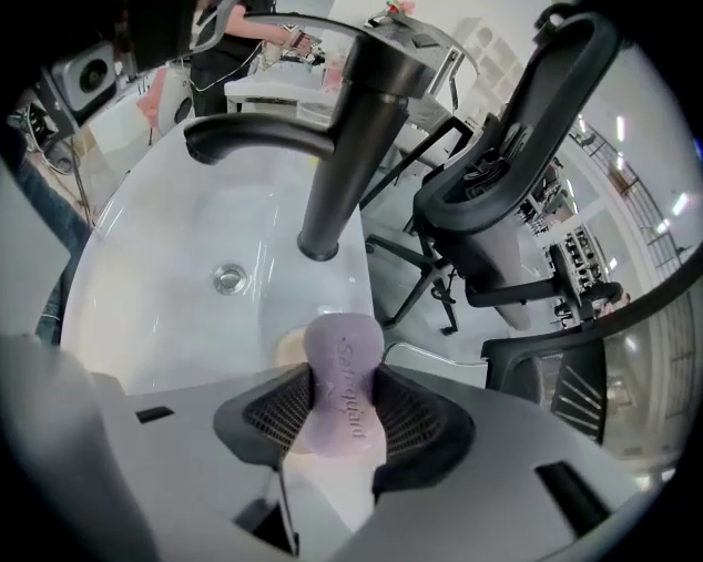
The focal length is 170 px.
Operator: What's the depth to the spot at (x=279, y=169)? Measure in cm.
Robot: 29.8 cm
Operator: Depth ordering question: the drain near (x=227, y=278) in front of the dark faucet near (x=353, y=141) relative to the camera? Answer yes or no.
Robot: No
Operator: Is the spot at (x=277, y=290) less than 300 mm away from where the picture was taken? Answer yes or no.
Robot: Yes
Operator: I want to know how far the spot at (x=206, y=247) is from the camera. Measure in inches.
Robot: 9.7 in
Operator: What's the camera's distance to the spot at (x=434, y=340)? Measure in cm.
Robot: 74.3 cm
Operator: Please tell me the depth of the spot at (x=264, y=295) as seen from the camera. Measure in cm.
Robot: 15.6 cm
